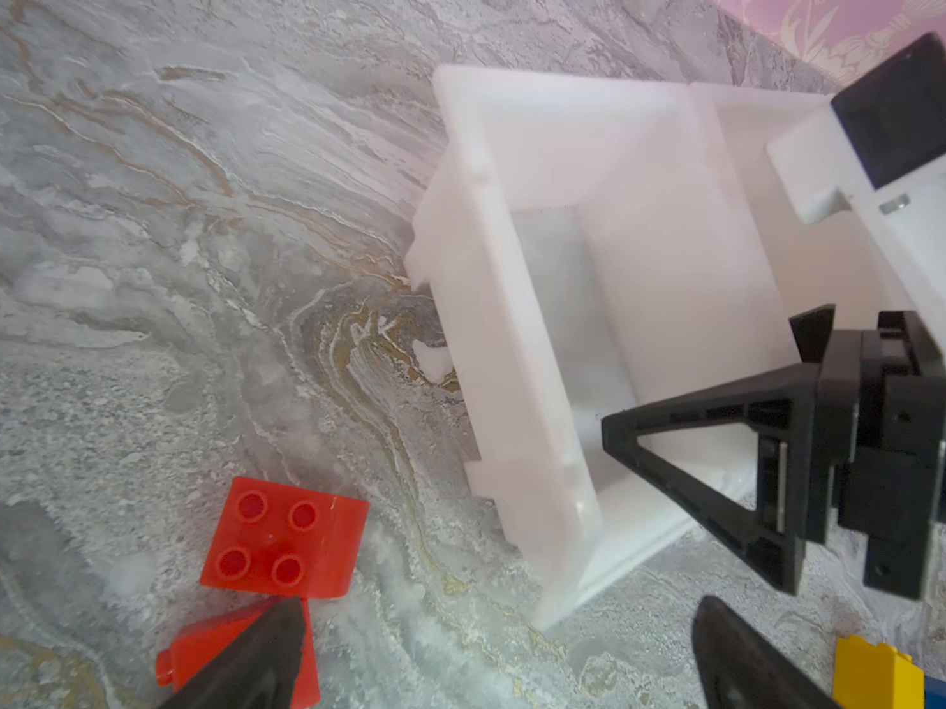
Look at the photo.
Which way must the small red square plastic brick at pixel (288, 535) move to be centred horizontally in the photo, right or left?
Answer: Right
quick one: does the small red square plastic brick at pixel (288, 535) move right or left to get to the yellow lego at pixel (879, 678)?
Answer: Right
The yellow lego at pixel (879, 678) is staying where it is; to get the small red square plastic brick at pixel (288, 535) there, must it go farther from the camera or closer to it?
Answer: Farther
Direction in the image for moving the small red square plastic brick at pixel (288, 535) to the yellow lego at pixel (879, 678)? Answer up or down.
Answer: Down
